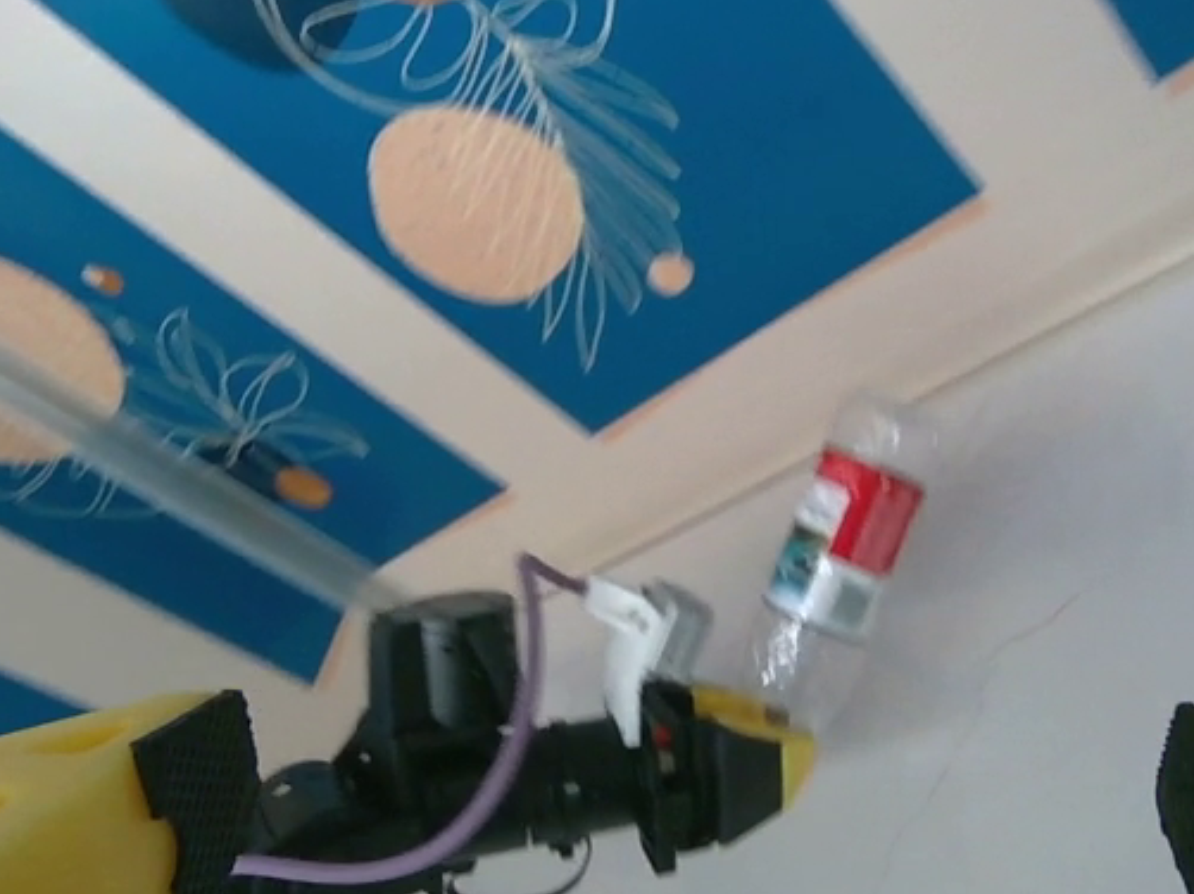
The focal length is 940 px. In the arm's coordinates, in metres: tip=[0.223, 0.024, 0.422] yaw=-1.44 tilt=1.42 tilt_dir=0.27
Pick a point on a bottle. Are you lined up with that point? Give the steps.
Bottle: at (876, 464)
Spot straight below the gripper: below the picture
Error right in the picture ≈ -0.097 m
Error up in the picture ≈ 0.308 m
Picture right, in the arm's axes = (cos(yaw), sin(yaw)) = (cos(-1.44), sin(-1.44)) = (0.130, -0.991)
Picture up, in the arm's axes = (-sin(yaw), cos(yaw)) = (0.991, 0.130)
Move = error right × picture right + error up × picture up = -0.097 × (0.130, -0.991) + 0.308 × (0.991, 0.130) = (0.293, 0.136) m
Target = tip + move = (0.223, 0.024) + (0.293, 0.136) = (0.516, 0.160) m
Length of the move = √(0.293² + 0.136²) = 0.323 m
Lined up (within 0.02 m)? 0.323 ≥ 0.02, so no
